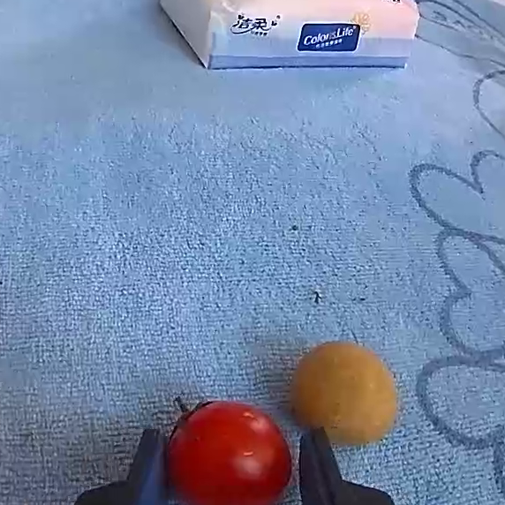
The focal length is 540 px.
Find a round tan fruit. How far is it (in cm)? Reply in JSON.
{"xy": [343, 393], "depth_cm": 12.6}
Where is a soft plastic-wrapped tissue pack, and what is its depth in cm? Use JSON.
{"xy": [284, 6], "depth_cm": 23.2}
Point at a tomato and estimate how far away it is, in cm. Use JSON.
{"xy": [229, 461], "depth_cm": 10.9}
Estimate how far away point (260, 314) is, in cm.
15.9
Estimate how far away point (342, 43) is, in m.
0.257
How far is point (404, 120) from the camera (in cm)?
23.8
